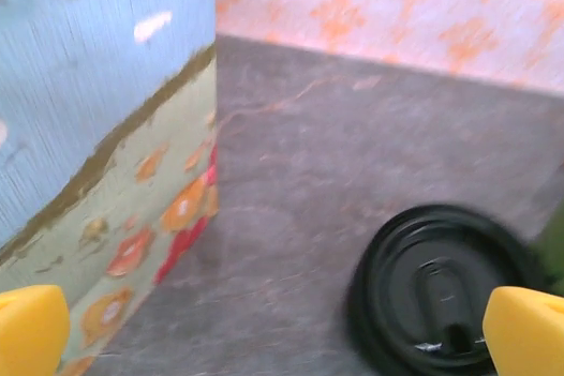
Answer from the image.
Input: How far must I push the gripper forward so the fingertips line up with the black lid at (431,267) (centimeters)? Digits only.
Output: 11.6
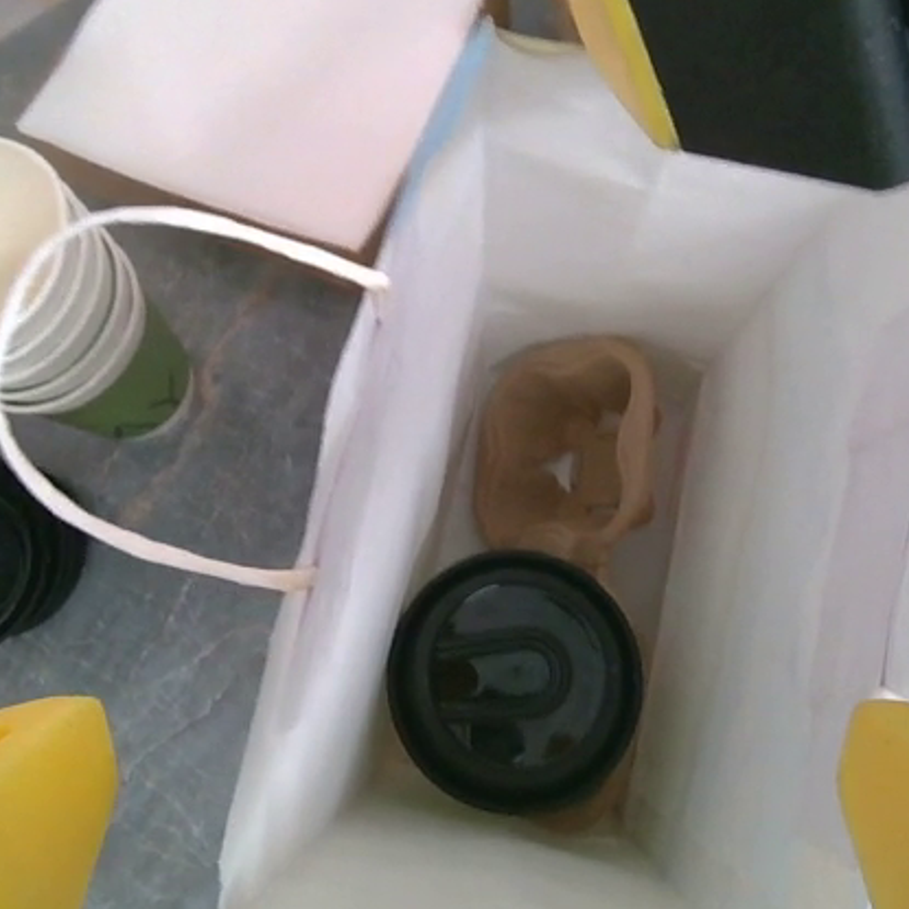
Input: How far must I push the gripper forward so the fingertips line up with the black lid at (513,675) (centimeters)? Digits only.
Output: 15.7
